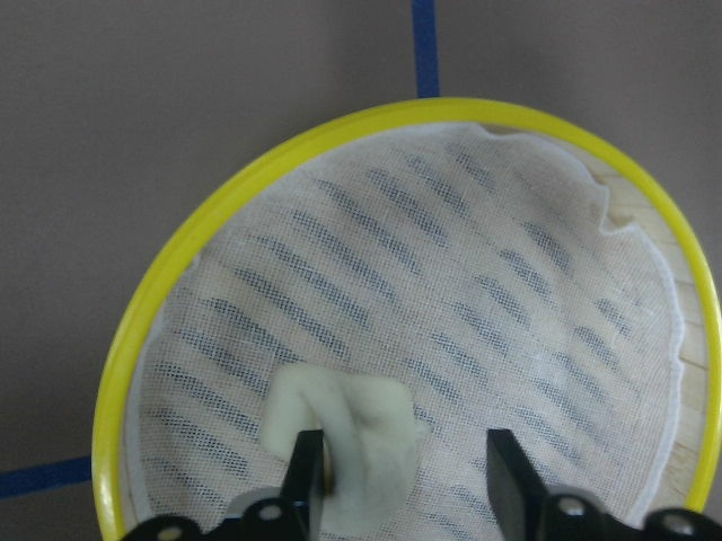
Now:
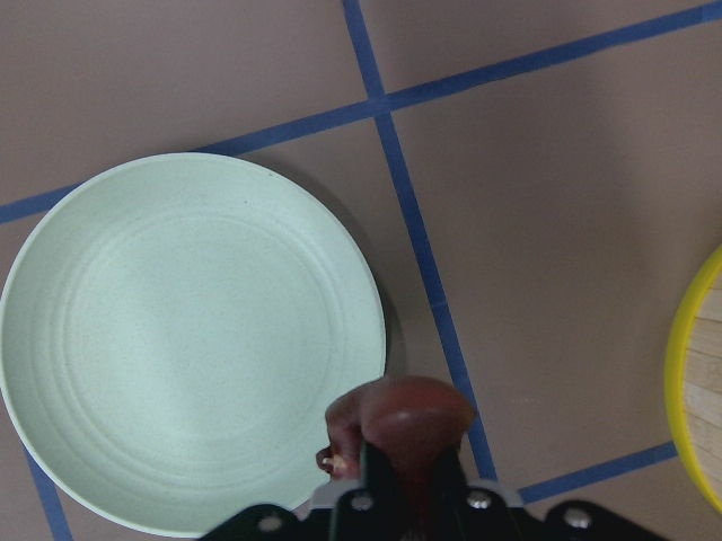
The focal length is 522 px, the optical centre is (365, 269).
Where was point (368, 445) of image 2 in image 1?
on the gripper
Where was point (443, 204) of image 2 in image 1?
out of view
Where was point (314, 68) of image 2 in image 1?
out of view
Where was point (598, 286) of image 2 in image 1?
[22, 191]
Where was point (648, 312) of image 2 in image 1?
[109, 248]
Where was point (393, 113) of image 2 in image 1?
out of view
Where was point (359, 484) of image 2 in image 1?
on the gripper
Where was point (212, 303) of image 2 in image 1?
out of view
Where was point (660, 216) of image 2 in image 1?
[151, 97]
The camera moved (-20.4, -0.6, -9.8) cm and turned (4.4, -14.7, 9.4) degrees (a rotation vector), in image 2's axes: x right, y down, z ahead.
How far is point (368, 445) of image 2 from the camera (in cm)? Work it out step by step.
In image 1: it moves with the camera, so can't triangulate
Depth ≈ 14.4 cm
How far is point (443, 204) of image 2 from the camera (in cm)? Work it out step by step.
In image 1: out of view, so can't triangulate
Depth ≈ 29.6 cm
